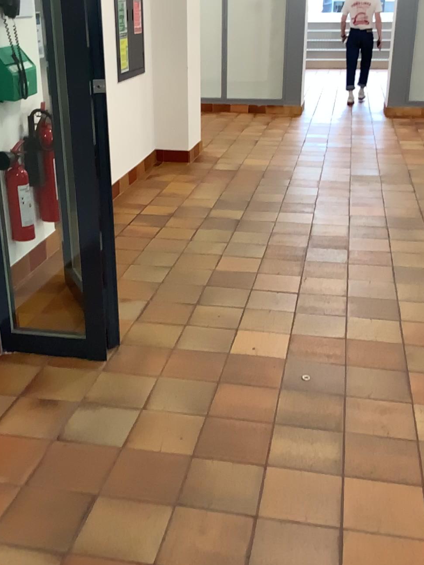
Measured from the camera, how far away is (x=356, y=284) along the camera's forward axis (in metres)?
3.77

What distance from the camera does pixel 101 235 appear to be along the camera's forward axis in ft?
11.3

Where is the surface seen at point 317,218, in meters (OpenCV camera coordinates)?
(0.73, -0.44, 4.79)

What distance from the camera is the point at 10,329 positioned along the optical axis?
10.3ft

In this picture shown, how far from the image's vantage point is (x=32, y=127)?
3.66 m

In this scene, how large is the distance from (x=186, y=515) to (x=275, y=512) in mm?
267

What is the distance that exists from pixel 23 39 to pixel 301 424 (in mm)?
2401

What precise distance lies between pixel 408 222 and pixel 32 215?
8.23ft

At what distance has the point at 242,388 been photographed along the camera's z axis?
110 inches

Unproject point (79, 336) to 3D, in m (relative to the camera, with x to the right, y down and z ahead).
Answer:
(-0.59, 0.24, 3.11)

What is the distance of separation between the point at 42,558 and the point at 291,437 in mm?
944

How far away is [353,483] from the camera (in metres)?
2.25

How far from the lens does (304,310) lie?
346 cm

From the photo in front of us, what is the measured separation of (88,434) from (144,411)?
9.3 inches

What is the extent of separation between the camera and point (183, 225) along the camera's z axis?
15.3 feet

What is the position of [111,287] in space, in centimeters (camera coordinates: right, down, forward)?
(-50, 2, 347)

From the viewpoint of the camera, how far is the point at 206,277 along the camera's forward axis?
386 centimetres
